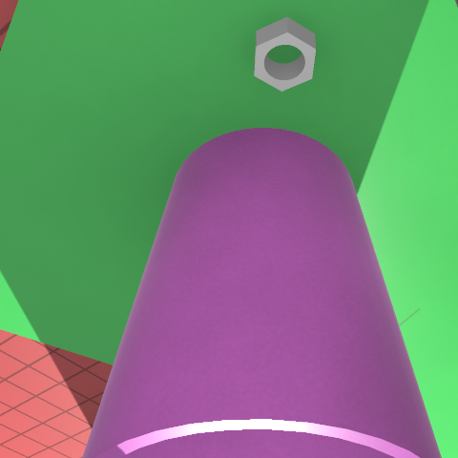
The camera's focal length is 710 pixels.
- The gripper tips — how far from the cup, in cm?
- Roughly 0.8 cm.
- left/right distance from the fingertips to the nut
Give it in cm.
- Right 1.1 cm.
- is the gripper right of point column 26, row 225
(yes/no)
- Yes.
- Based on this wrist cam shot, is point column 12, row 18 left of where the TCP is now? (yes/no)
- Yes.
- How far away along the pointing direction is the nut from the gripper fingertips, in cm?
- Roughly 6.4 cm.
